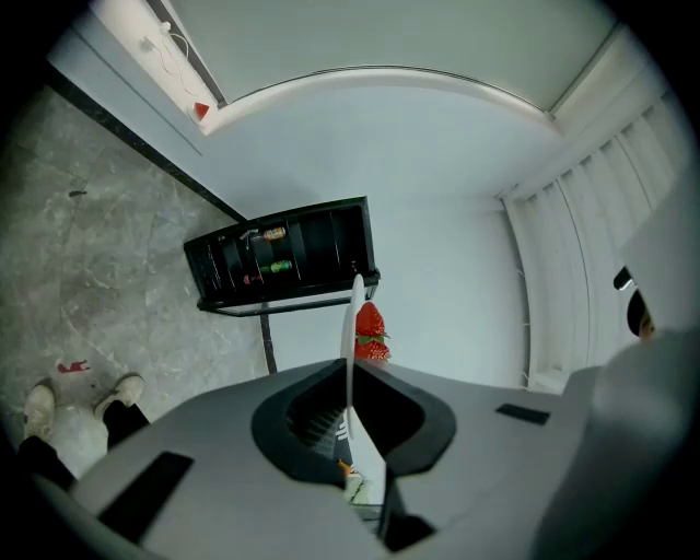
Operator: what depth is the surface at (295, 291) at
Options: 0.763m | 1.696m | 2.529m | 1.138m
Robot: 0.763m
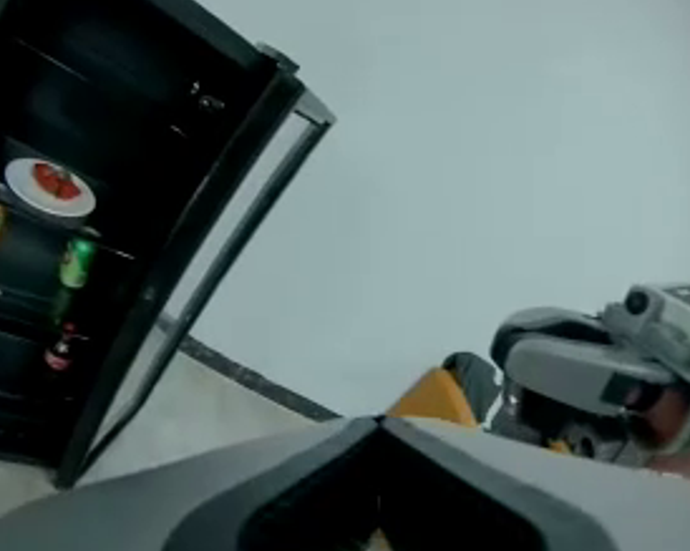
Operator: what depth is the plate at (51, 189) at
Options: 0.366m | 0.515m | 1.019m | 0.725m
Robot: 0.515m
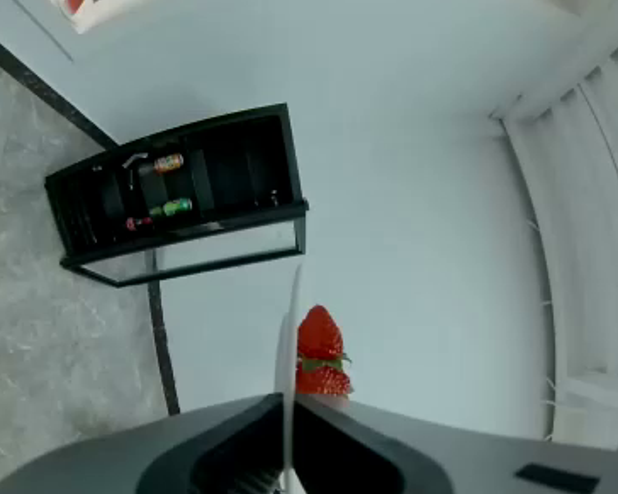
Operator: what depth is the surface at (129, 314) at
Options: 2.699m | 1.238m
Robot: 1.238m
